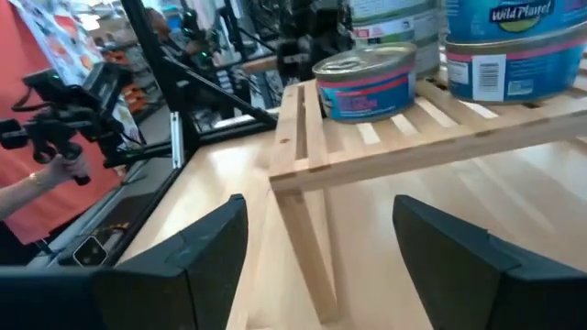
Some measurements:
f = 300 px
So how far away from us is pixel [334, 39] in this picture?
approx. 20.3 in
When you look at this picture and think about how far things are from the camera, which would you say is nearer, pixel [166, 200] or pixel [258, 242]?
pixel [258, 242]
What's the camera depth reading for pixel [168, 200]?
approx. 23.1 in
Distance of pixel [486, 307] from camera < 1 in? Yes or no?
no
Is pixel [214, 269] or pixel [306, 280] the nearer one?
pixel [214, 269]
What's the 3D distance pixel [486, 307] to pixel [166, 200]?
approx. 23.7 in
